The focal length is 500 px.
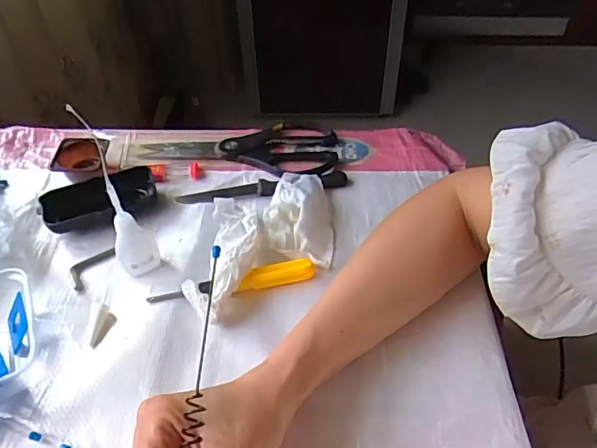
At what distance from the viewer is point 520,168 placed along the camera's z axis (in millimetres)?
348

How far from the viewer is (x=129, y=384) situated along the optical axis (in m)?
0.384

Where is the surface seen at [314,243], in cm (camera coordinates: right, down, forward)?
(1.5, 1.8, 46.8)

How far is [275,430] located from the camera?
0.310m

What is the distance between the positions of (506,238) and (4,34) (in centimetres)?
108.3

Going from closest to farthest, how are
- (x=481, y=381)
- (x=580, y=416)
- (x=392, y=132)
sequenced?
(x=481, y=381) < (x=580, y=416) < (x=392, y=132)

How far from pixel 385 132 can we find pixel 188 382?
372mm

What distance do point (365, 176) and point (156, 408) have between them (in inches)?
13.75

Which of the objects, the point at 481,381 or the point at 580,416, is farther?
the point at 580,416

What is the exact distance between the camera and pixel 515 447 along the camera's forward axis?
13.65 inches

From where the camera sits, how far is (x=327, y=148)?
22.93 inches

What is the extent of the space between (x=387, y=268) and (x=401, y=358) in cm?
7.2

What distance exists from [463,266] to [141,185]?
32.7 centimetres

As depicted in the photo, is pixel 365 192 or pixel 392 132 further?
pixel 392 132

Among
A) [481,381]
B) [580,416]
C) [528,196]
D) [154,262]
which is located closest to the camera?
[528,196]

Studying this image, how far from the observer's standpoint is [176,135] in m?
0.606

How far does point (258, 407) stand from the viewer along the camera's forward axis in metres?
0.311

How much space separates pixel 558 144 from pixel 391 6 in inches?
73.01

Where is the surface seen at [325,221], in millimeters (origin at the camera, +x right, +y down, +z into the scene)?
(27, -3, 491)

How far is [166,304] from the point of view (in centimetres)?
43.2

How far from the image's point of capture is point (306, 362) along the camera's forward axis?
344 millimetres

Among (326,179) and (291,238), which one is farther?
(326,179)

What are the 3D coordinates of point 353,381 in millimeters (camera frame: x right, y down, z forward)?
(42, 119, 382)
